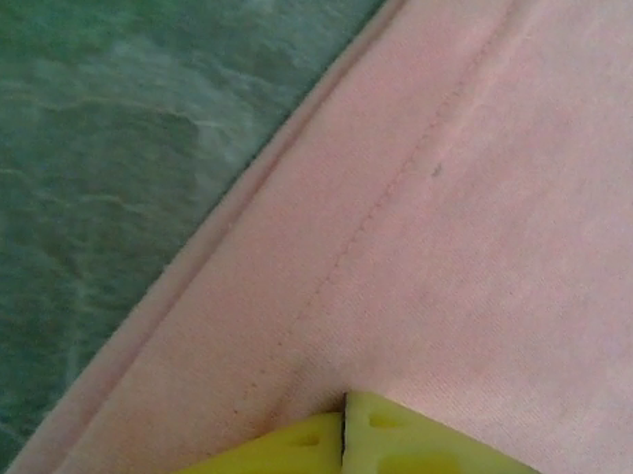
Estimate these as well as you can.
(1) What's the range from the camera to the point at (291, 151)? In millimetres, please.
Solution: I'd say 87 mm.
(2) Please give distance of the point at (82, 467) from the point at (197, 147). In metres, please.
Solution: Somewhere around 0.050 m.
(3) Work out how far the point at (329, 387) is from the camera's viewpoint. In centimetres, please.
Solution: The camera is 9.3 cm from the point at (329, 387).
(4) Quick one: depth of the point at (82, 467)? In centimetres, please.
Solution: The point at (82, 467) sits about 8.0 cm away.
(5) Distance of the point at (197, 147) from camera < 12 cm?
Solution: yep
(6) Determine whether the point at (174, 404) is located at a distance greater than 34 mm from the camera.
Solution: yep
